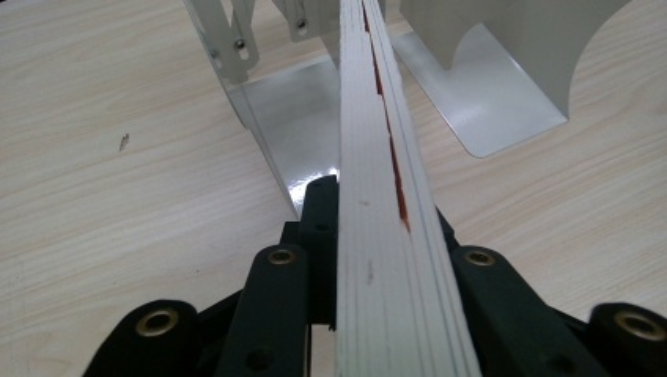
the spot at pixel <529, 76> or the spot at pixel <615, 277> farther away: the spot at pixel <529, 76>
the upright divider at pixel <238, 54> or the spot at pixel <622, 281> farther away: the upright divider at pixel <238, 54>
the spot at pixel <87, 69> or the spot at pixel <258, 165> farther away: the spot at pixel <87, 69>
the spot at pixel <213, 294> or the spot at pixel <420, 219> farther away: the spot at pixel <213, 294>
spatial distance the upright divider at pixel <238, 54> to the spot at pixel <420, 219>: 23.6 cm
straight-line distance the spot at pixel <87, 69> to the spot at pixel <529, 76>: 38.1 cm
